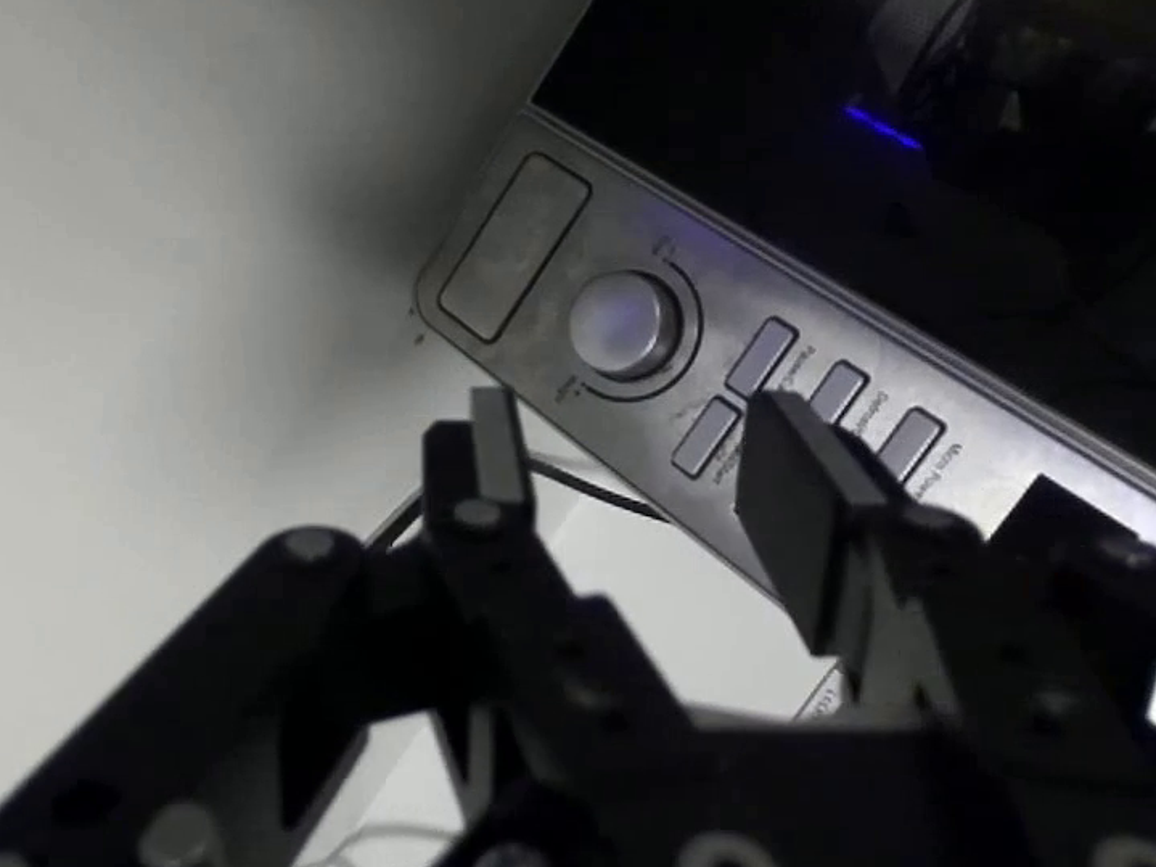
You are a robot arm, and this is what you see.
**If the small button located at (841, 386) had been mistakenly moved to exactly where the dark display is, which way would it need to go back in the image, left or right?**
left

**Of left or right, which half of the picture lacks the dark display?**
left

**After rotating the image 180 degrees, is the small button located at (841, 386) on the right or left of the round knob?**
left

